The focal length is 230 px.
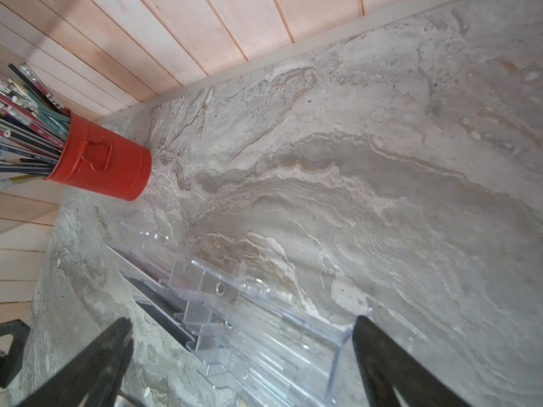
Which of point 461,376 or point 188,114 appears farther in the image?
point 188,114

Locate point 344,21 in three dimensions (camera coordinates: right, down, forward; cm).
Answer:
(7.5, -18.1, 25.1)

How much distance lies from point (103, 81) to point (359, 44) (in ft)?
1.460

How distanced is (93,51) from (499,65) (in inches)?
19.46

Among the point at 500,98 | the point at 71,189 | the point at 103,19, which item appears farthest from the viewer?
the point at 71,189

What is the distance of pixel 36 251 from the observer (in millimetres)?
515

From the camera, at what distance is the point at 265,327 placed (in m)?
0.205

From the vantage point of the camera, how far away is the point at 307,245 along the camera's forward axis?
0.671 feet

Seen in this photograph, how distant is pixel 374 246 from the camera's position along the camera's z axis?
181mm

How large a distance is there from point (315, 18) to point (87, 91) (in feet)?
1.539

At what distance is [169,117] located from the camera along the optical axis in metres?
0.359

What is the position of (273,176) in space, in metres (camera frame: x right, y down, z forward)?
(0.000, -0.027, 0.237)

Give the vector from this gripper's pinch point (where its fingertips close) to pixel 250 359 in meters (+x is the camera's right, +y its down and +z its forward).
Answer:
(-0.008, 0.081, 0.110)

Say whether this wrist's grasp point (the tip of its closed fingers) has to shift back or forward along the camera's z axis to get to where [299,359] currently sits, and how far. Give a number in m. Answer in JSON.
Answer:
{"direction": "forward", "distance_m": 0.092}

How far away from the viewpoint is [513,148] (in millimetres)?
160

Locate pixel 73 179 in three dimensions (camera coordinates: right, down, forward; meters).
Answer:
(-0.264, -0.029, 0.271)

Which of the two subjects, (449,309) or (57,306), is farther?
(57,306)

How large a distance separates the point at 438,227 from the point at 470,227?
15 mm

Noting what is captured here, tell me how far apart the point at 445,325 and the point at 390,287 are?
33mm

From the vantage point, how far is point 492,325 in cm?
14.6

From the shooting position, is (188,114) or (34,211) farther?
(34,211)

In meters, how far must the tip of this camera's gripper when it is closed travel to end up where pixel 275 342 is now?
0.122

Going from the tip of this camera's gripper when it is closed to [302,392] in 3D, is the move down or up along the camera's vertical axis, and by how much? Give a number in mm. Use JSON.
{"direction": "down", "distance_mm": 86}

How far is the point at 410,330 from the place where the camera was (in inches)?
6.36

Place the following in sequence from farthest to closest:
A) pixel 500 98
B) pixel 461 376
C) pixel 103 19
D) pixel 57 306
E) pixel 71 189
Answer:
pixel 71 189 → pixel 57 306 → pixel 103 19 → pixel 500 98 → pixel 461 376

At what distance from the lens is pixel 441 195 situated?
0.170m

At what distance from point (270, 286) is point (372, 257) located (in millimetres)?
89
